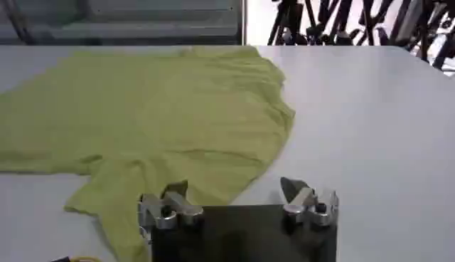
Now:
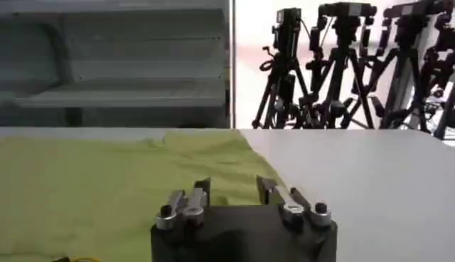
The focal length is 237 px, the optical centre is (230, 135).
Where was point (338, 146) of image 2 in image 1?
[325, 56]
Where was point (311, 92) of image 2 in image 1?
[318, 22]
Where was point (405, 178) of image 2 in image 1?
[367, 73]
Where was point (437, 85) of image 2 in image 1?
[446, 16]
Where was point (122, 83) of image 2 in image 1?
[140, 15]
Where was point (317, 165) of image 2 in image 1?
[306, 66]
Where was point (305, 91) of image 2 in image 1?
[313, 22]
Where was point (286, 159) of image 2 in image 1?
[284, 63]
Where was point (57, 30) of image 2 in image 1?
out of view
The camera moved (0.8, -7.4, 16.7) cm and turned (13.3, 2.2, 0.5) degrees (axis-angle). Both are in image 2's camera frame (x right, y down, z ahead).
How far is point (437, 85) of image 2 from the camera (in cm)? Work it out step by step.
Match in image 1: (446, 16)
Lens distortion: small
Without the rotation = (446, 16) rotated by (-13.3, -2.2, -0.5) degrees = (413, 80)
Parallax in x = 413 - 437 = -24 px
Pixels from centre = 413 - 230 = 183 px
Depth = (focal length × move right - pixels from centre × move ahead) / parallax = (237 × 0.8 - 183 × 16.7) / (-24) = (189.6 - 3056.1) / (-24) = -2866.5 / (-24) = 119.4 cm
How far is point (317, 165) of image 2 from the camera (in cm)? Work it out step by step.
Match in image 1: (306, 66)
Lens distortion: small
Without the rotation = (306, 66) rotated by (-13.3, -2.2, -0.5) degrees = (293, 123)
Parallax in y = 123 - 165 = -42 px
Pixels from centre = 123 - 135 = -12 px
Depth = (focal length × move down - pixels from centre × move ahead) / parallax = (237 × (-7.4) - (-12) × 16.7) / (-42) = (-1753.8 - (-200.4)) / (-42) = -1553.4 / (-42) = 37.0 cm
